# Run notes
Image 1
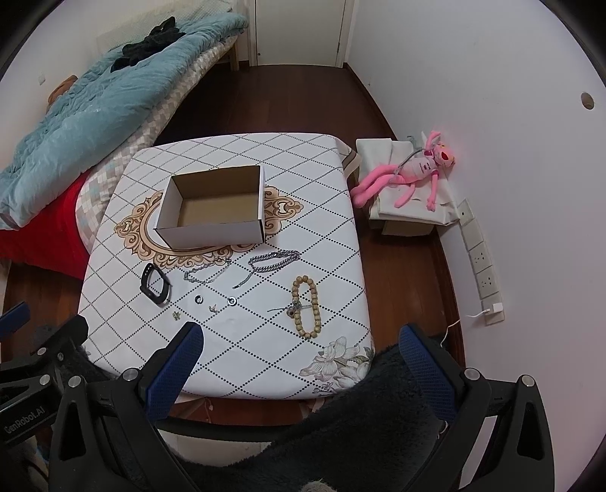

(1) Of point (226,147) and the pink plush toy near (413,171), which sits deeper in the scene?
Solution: pink plush toy near (413,171)
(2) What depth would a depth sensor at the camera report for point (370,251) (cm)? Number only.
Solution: 88.0
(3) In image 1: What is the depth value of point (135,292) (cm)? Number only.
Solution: 33.3
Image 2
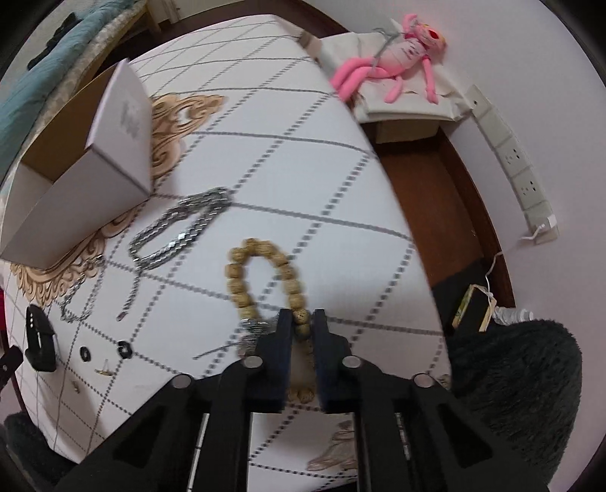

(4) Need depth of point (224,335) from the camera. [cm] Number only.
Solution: 12.3
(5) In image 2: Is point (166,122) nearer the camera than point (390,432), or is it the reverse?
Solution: point (390,432)
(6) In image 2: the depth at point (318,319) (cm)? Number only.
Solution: 10.9
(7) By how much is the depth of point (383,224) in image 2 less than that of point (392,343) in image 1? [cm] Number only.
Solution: 59.9
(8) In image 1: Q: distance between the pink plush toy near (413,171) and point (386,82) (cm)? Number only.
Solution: 80.9
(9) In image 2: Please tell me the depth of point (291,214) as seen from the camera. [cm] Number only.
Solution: 13.6
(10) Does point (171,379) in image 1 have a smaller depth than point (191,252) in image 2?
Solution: Yep
